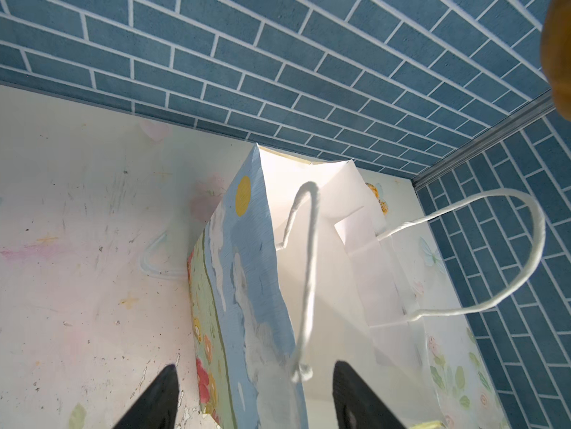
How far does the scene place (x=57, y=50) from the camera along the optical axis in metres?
0.351

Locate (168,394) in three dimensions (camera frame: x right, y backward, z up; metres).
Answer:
(-0.039, -0.072, -0.056)

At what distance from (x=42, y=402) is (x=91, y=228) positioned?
0.687 feet

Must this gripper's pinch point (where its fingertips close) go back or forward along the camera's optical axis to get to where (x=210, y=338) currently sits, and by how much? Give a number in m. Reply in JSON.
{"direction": "forward", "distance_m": 0.157}

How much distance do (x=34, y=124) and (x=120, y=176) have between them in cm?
15.1

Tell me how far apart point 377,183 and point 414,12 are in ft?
1.405

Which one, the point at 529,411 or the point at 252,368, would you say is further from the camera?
the point at 529,411

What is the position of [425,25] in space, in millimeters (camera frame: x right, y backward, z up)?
(230, -464, 294)

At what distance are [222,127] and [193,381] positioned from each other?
0.460 m

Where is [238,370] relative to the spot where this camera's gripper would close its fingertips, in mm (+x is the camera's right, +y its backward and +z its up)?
(-25, -91, -58)

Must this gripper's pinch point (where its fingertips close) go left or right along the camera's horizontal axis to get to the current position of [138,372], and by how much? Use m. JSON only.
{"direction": "left", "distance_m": 0.185}

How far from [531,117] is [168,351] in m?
0.965

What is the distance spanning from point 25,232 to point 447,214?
3.378ft

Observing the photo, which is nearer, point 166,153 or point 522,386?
point 166,153

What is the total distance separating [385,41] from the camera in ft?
1.531

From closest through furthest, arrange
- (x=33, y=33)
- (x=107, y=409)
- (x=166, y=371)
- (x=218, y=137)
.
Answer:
1. (x=166, y=371)
2. (x=107, y=409)
3. (x=33, y=33)
4. (x=218, y=137)

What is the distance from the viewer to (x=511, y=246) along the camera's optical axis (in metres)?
0.713

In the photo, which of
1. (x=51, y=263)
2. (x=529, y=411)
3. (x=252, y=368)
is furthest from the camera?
(x=529, y=411)

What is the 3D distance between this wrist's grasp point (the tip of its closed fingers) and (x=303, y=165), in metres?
0.157

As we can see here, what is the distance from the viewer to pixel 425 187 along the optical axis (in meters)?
0.904

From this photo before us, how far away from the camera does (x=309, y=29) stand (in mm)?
418

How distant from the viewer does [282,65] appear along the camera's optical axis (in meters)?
0.456

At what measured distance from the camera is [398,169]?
851 mm

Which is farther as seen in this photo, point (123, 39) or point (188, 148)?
point (188, 148)

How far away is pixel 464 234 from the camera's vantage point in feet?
2.624

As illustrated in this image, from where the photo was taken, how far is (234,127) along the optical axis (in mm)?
545

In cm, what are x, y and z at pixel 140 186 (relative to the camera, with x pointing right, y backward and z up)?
(-25.7, -39.7, 4.5)
